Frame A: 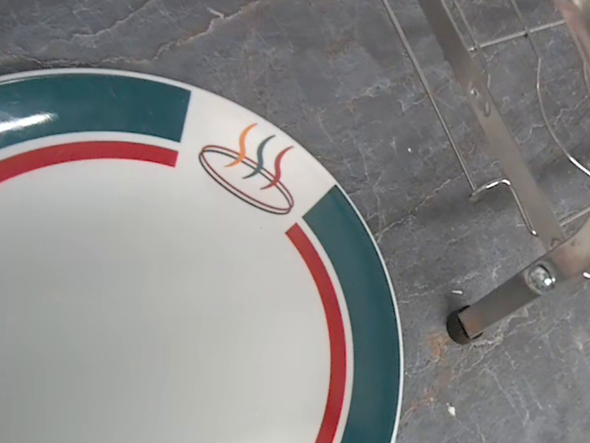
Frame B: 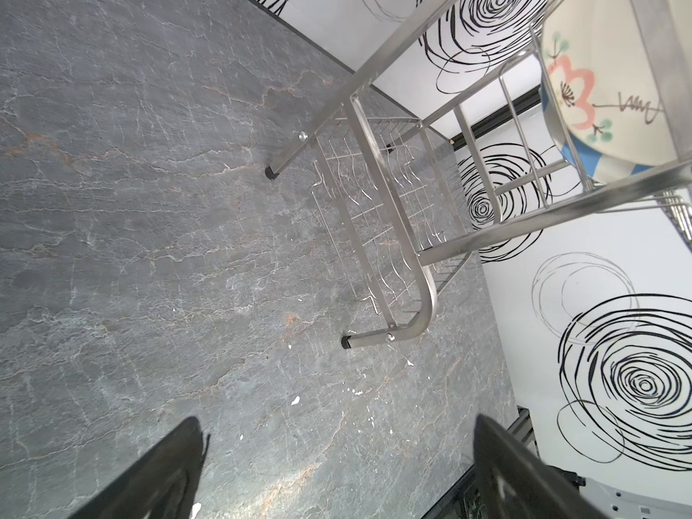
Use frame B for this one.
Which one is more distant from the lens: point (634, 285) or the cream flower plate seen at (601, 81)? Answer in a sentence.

My answer is point (634, 285).

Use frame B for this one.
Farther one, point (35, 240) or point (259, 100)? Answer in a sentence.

Point (259, 100), it's more distant.

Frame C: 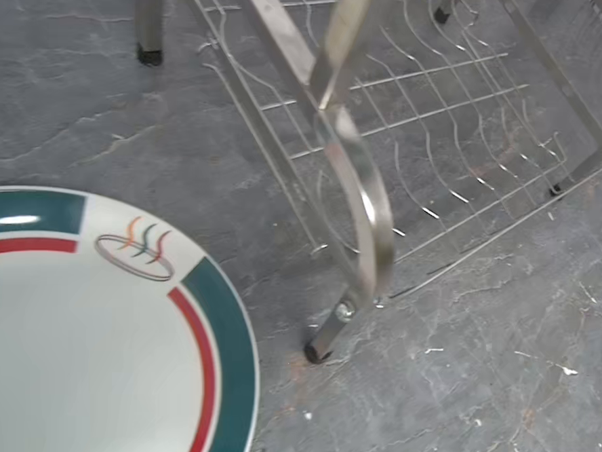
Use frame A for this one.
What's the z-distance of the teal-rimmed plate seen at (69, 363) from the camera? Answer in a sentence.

It's 22.9 cm away.

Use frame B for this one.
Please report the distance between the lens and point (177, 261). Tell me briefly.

26.6 cm, roughly.

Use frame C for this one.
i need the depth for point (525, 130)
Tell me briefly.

Somewhere near 46.4 cm.

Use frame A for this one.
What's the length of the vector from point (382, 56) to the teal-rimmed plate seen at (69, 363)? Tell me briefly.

~19.5 cm

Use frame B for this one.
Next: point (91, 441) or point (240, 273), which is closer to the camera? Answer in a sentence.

Point (91, 441) is nearer.

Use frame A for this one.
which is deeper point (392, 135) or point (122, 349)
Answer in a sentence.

I think point (392, 135).

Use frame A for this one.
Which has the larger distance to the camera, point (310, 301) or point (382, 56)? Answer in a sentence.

Point (382, 56) is the more distant one.

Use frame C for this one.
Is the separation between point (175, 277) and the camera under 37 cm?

yes

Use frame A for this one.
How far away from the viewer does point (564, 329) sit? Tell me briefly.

Roughly 27.3 cm.

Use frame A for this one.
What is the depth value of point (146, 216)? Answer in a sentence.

Its depth is about 24.7 cm.

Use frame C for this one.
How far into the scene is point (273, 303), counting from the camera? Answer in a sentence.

The depth is 31.2 cm.

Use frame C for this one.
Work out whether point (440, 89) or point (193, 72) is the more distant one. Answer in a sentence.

It would be point (440, 89).

